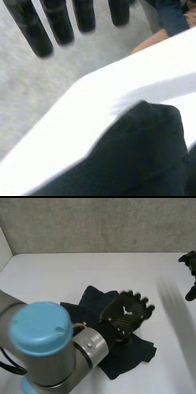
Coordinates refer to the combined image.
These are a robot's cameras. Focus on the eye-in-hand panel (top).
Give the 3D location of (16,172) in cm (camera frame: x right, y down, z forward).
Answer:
(-19.5, 18.2, 55.7)

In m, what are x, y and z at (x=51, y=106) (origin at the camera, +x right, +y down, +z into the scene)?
(-0.178, 0.033, 0.866)

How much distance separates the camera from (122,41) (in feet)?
4.249

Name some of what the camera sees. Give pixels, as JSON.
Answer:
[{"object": "shorts", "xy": [141, 170]}]

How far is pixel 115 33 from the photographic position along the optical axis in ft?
4.151

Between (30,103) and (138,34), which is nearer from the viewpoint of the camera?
(30,103)

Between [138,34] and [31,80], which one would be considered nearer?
[31,80]

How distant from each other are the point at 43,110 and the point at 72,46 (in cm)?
34.1

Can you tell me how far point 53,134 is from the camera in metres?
0.614

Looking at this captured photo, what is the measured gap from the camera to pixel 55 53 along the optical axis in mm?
936

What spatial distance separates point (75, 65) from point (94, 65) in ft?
0.392

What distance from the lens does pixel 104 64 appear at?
1.137 m

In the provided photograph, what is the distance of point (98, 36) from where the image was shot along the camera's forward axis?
115.1 cm

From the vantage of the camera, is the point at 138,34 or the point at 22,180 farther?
the point at 138,34

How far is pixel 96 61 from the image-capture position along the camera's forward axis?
1100 millimetres

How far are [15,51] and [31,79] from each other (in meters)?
0.114

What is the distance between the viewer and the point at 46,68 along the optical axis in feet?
2.923

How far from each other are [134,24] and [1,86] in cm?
100.0
